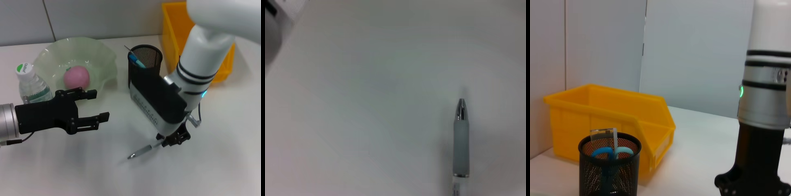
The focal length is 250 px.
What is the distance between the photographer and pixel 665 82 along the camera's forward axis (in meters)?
0.90

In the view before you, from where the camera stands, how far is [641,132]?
1.314 ft

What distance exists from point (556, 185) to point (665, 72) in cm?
56.8

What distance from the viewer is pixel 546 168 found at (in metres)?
0.45

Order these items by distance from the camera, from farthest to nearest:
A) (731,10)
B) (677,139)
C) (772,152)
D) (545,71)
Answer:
(731,10) → (677,139) → (545,71) → (772,152)

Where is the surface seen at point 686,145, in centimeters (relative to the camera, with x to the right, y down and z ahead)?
(6.8, 10.9, 58.7)

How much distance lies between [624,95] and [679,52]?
38.2cm

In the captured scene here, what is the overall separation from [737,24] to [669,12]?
0.22 meters

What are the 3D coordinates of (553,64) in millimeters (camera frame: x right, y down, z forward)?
(-201, -66, 484)

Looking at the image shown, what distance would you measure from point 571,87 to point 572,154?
6.03 inches

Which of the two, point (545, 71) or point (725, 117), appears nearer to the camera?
point (545, 71)

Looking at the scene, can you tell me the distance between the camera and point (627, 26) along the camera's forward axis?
2.420ft

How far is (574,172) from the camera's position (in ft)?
1.47

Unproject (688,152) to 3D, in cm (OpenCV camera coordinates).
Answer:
(6.8, 11.9, 55.4)

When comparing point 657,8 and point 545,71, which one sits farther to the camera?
point 657,8

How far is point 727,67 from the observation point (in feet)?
2.76

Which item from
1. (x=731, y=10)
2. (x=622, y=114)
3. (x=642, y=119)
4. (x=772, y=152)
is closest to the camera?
(x=772, y=152)

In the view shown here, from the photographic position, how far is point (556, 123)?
0.46 metres

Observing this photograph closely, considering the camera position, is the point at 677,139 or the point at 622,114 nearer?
the point at 622,114

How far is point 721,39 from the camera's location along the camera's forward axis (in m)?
0.82

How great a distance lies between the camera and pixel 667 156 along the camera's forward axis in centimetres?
52.7

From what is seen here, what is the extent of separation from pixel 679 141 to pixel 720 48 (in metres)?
0.38

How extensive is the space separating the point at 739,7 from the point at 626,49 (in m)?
0.38
